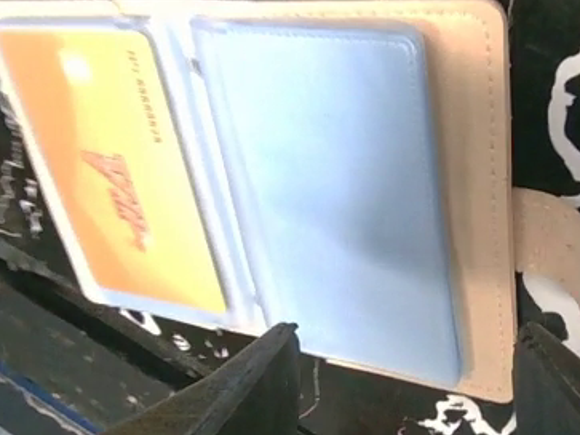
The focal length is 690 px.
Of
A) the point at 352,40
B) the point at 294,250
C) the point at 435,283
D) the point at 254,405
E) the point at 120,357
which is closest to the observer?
the point at 254,405

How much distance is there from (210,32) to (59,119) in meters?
0.067

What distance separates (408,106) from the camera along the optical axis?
0.140 meters

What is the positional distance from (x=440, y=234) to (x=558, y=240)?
2.7 cm

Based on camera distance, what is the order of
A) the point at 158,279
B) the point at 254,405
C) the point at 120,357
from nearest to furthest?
the point at 254,405 → the point at 158,279 → the point at 120,357

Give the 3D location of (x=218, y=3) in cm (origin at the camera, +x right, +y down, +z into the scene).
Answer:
(-1.6, -4.9, 16.8)

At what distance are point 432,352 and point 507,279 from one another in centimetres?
3.3

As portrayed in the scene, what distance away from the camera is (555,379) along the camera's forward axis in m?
0.113

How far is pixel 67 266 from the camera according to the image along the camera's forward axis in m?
0.272

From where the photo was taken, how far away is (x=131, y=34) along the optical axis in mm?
180

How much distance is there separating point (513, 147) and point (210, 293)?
0.358 feet

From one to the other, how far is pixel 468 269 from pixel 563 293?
2.3cm

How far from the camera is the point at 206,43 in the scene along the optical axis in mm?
168

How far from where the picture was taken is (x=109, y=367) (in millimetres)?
306

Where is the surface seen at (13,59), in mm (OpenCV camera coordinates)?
(-75, -43, 209)

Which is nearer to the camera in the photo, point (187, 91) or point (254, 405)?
point (254, 405)

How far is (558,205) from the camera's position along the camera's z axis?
0.474 feet

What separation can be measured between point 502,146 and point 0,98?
0.170 m

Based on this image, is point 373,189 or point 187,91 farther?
point 187,91

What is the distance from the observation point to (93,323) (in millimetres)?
293

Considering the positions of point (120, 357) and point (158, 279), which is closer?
point (158, 279)

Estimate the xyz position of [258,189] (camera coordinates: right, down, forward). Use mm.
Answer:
(-7, -7, 182)

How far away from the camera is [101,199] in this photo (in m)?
0.221
